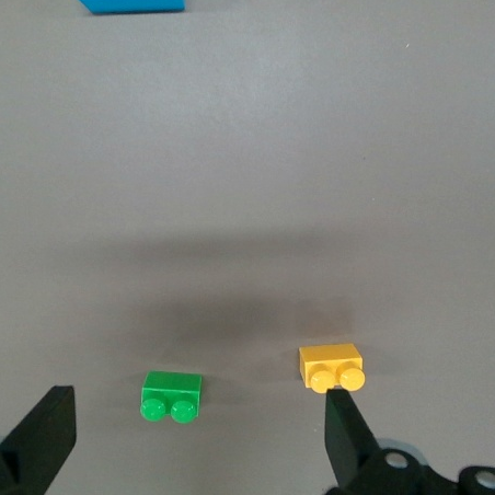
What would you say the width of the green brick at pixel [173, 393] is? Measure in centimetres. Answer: 4.4
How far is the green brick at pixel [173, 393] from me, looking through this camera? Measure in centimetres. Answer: 45.4
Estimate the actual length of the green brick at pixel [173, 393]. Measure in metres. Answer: 0.062
